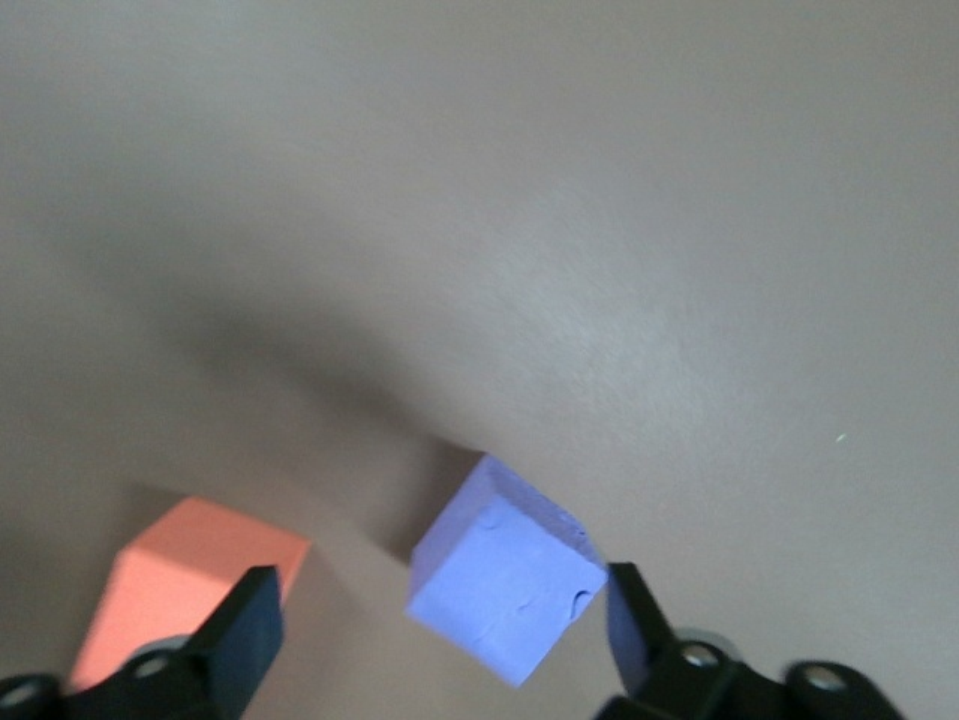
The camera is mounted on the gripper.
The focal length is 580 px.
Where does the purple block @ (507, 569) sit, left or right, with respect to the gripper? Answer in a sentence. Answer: To bring the tool in line with the purple block @ (507, 569), nudge it right.
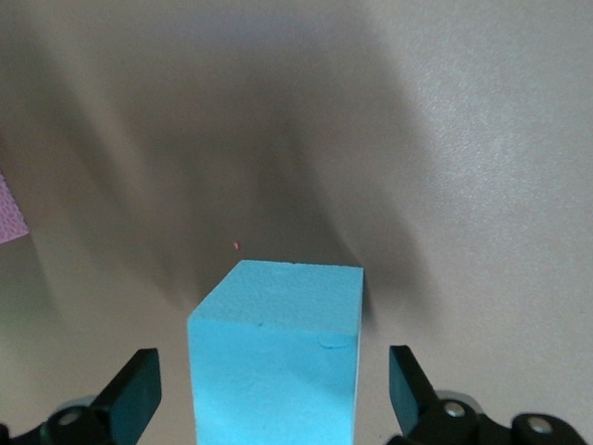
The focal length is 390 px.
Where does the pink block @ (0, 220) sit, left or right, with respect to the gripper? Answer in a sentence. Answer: To bring the tool in line with the pink block @ (0, 220), nudge it left.
